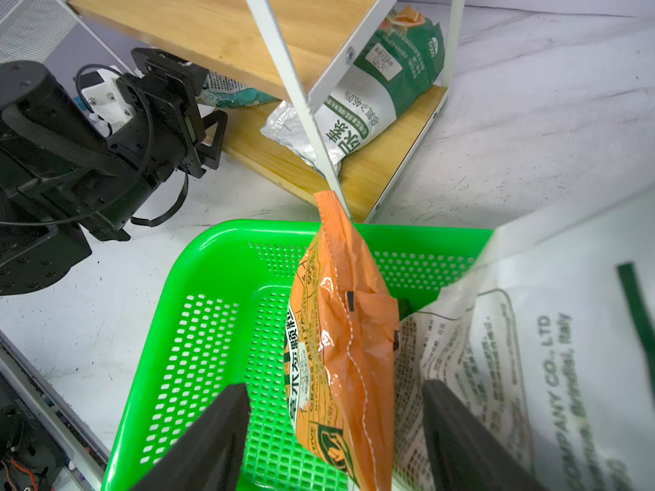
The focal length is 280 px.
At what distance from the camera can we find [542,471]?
6.7 cm

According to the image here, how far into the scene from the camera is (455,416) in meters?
0.077

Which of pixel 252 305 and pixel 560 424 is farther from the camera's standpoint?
pixel 252 305

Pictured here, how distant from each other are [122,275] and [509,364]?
18.77 inches

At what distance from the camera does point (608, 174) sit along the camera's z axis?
0.286m

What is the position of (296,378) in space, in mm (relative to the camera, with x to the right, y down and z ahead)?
(-23, 92, 207)

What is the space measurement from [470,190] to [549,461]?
0.969 feet

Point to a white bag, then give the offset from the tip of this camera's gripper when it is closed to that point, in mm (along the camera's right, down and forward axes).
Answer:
(580,362), offset (56, -24, -34)

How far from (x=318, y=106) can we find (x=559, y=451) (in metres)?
0.162

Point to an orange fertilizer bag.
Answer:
(343,332)

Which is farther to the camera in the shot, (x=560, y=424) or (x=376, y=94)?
(x=376, y=94)

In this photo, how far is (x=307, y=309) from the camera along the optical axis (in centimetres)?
17.6

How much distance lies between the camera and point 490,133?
33.2 cm

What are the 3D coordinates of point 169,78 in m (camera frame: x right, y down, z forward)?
(-0.150, -0.148, 0.260)

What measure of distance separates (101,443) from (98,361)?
9.1 centimetres

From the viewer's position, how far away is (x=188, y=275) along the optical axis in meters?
0.262

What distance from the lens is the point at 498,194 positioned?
1.009 feet

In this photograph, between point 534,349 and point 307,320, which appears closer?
point 534,349

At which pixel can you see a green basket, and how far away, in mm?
(206,340), 284 mm

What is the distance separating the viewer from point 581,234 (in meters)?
0.065
